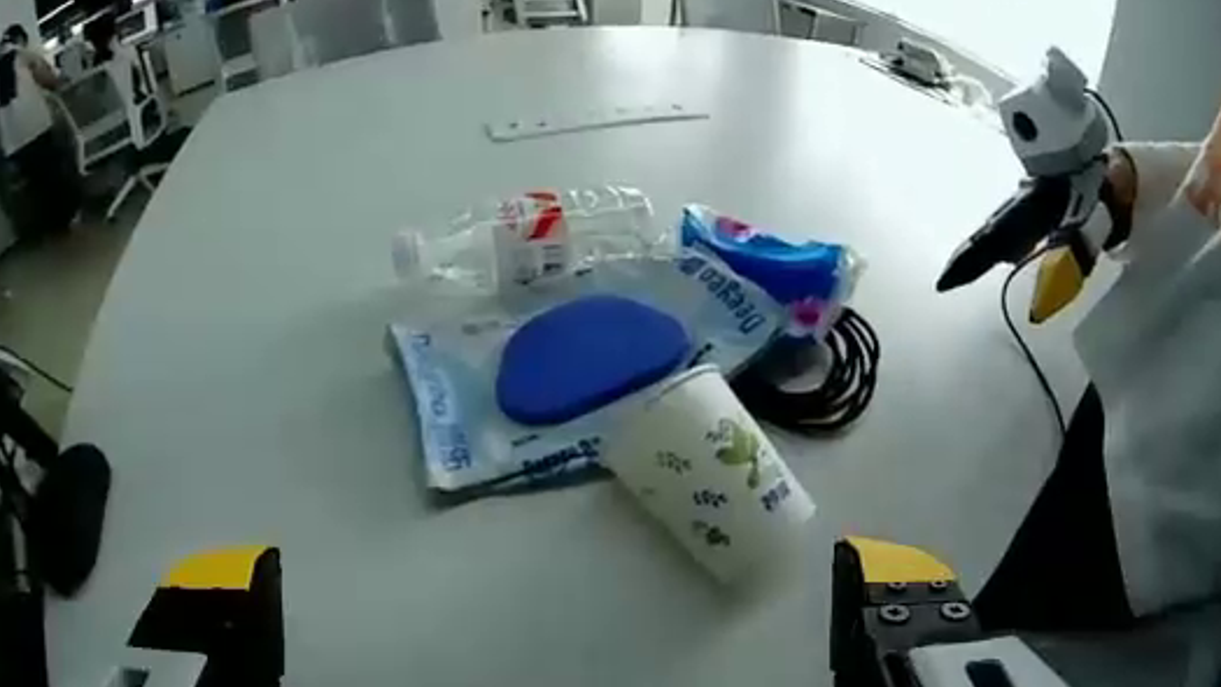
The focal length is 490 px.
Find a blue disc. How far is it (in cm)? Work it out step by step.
Location: (593, 350)
Edge pixels: (497, 390), (674, 317)
Size in the image = √((674 − 497)² + (390 − 317)²) = 191 px
Real size ≈ 11.0 cm
Depth = focal length × real size / size in the image = 490 × 11.0 / 191 = 28.2 cm
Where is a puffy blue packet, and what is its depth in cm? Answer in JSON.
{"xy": [809, 275], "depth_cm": 27.8}
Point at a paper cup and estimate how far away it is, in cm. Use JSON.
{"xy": [690, 450], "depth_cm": 18.4}
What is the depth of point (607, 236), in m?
0.322
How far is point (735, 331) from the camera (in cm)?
26.5
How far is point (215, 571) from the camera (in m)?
0.077
